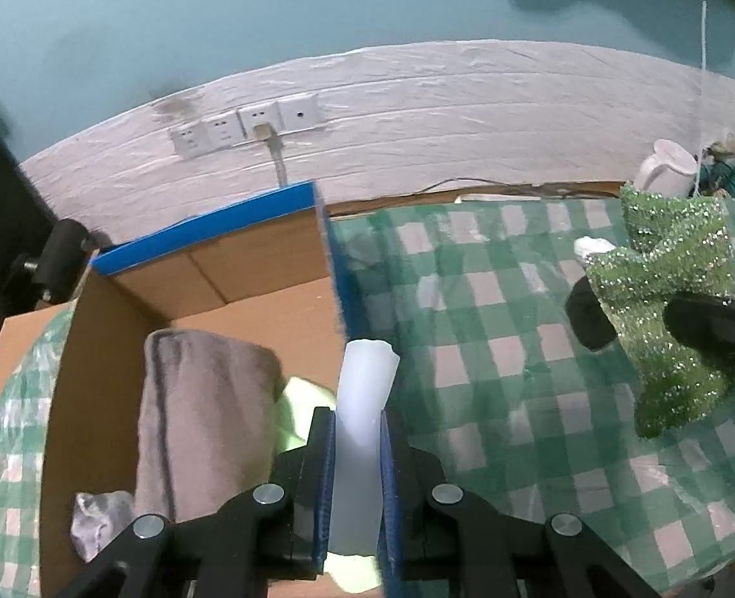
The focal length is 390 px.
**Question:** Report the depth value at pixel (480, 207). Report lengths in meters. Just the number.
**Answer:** 0.383

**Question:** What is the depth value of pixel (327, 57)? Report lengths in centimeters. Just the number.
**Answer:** 63.8

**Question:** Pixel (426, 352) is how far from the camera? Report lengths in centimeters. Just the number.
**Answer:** 30.3

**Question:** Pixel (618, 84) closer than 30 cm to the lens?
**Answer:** No.

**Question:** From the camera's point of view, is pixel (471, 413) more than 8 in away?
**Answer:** Yes.

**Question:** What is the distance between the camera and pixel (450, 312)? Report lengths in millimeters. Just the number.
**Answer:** 330

